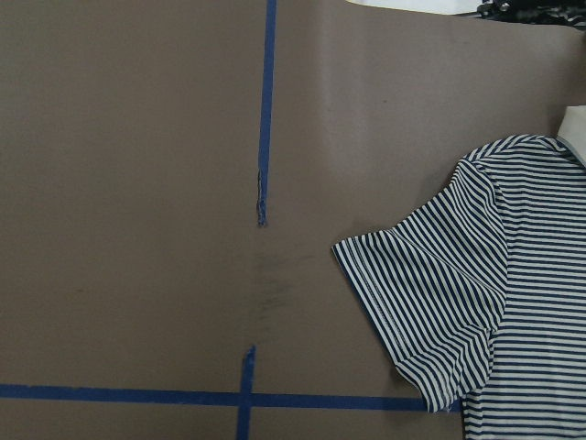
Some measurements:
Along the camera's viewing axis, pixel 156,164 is 0.391 m out.
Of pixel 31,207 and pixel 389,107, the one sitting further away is pixel 389,107.
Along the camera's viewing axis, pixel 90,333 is 0.347 m out.
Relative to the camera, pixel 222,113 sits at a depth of 0.412 m.
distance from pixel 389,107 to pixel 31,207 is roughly 0.348 m
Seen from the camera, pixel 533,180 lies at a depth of 0.431 m.
